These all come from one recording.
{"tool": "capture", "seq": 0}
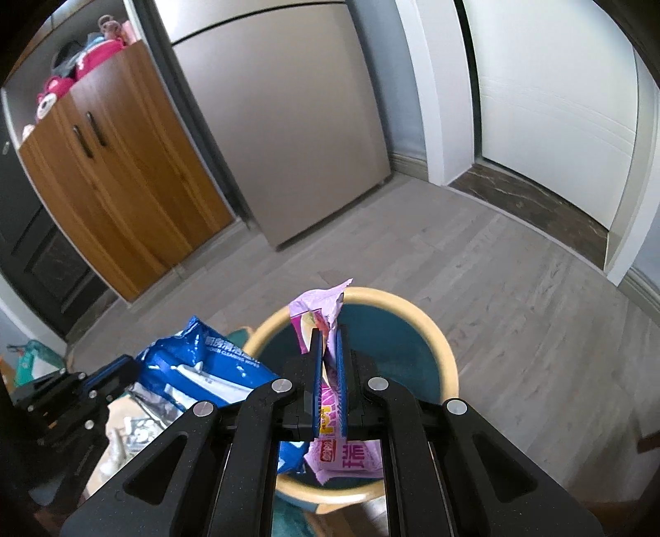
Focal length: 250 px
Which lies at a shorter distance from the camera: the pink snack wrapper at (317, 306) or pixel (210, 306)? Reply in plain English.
Looking at the pink snack wrapper at (317, 306) and pixel (210, 306), what sits nearer the lens is the pink snack wrapper at (317, 306).

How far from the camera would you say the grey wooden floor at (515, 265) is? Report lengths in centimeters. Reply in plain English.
Looking through the camera, the grey wooden floor at (515, 265) is about 56.6cm away.

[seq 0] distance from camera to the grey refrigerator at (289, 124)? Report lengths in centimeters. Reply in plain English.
The grey refrigerator at (289, 124) has a depth from the camera of 64.3cm.

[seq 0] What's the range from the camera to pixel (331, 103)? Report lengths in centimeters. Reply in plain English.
The estimated depth of pixel (331, 103) from the camera is 67.3cm.

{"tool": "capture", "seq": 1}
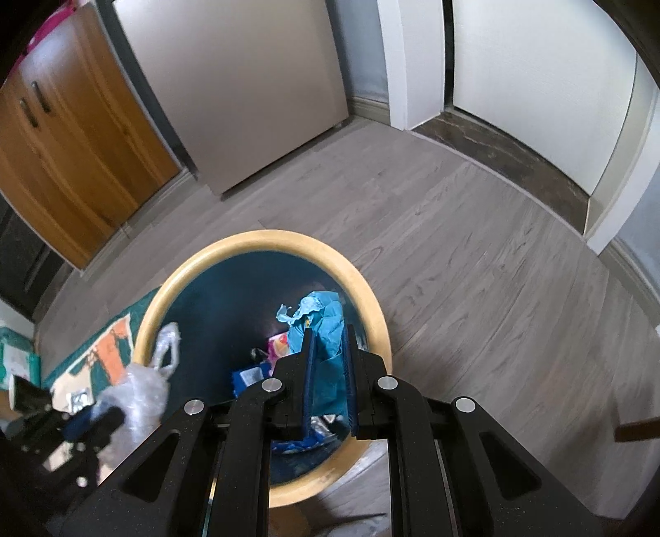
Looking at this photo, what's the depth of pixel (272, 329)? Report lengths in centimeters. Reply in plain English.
Pixel (272, 329) lies at roughly 35.9cm from the camera.

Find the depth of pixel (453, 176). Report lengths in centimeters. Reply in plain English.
Along the camera's viewing axis, pixel (453, 176) is 62.0cm out.

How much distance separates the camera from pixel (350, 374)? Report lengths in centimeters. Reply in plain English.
Judging by eye, pixel (350, 374) is 8.7cm from the camera.

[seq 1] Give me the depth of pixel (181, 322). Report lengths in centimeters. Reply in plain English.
Pixel (181, 322) lies at roughly 26.1cm from the camera.

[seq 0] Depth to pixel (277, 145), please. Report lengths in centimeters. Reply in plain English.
From the lens, pixel (277, 145) is about 66.0cm away.

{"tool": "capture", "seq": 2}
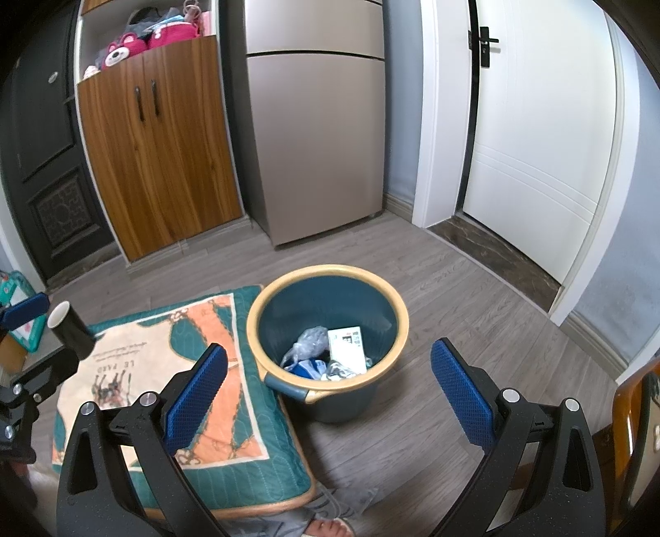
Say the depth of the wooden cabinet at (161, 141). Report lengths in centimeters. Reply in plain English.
Along the camera's viewing axis, the wooden cabinet at (161, 141) is 71.6cm out.

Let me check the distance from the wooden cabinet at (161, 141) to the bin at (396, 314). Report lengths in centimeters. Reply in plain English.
Going straight from the wooden cabinet at (161, 141) to the bin at (396, 314) covers 99.9cm.

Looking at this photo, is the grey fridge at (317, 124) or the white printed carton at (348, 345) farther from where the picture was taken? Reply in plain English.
Of the pair the grey fridge at (317, 124) and the white printed carton at (348, 345), the one farther out is the grey fridge.

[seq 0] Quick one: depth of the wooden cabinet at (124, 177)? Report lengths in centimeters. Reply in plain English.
From where the picture was taken, the wooden cabinet at (124, 177) is about 60.5cm away.

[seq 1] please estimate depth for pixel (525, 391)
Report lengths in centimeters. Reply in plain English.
Pixel (525, 391) sits 32.8cm from the camera.

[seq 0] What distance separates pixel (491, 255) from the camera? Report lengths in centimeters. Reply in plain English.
The distance between the lens and pixel (491, 255) is 61.2cm.

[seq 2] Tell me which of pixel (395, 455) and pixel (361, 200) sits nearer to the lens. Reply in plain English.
In the comparison between pixel (395, 455) and pixel (361, 200), the closer to the camera is pixel (395, 455).

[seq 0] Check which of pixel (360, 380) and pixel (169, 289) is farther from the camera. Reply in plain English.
As for pixel (360, 380) and pixel (169, 289), the farther away is pixel (169, 289).

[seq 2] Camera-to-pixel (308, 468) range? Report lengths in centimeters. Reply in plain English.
In camera coordinates, pixel (308, 468) has a depth of 26.8cm.

